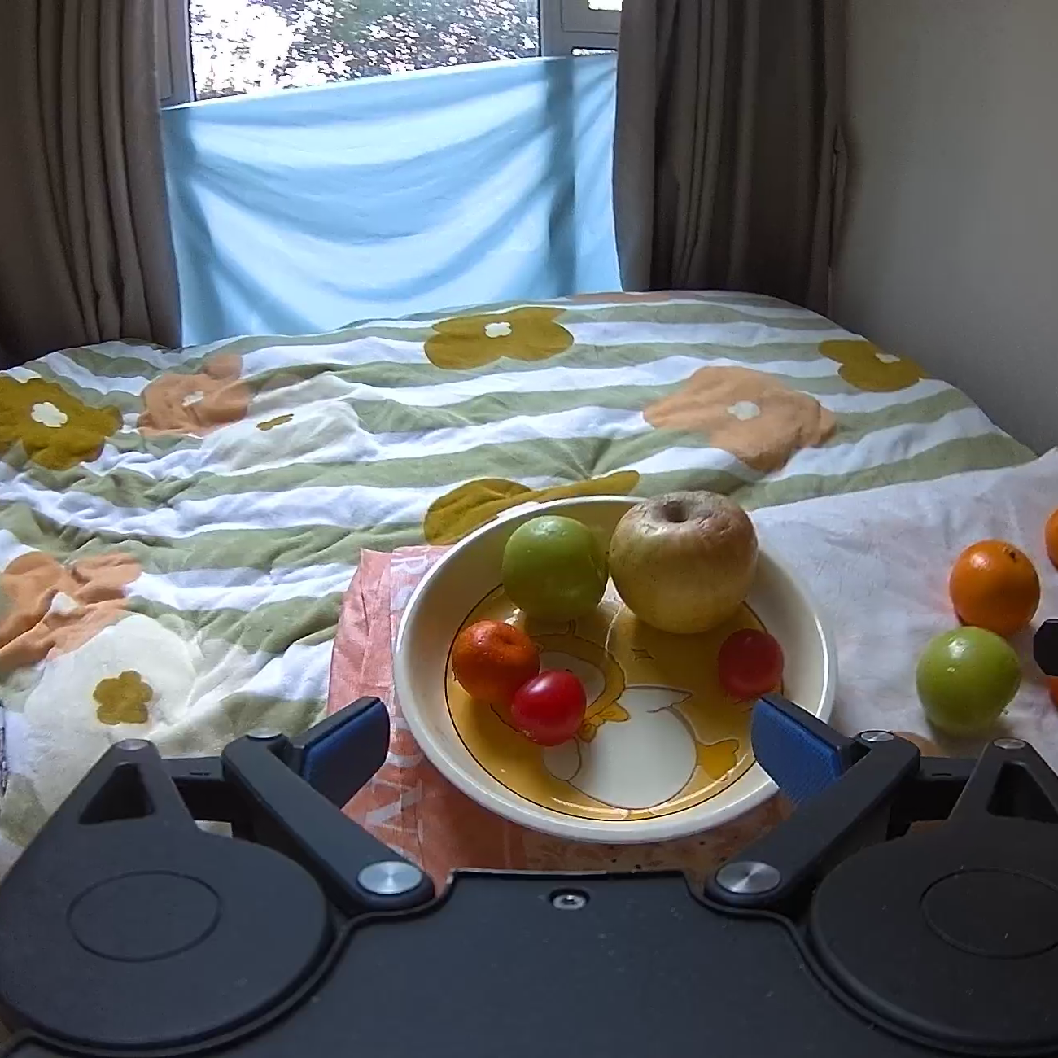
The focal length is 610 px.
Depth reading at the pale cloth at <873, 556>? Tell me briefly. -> Around 14 in.
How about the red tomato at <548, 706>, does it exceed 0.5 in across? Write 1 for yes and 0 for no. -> 1
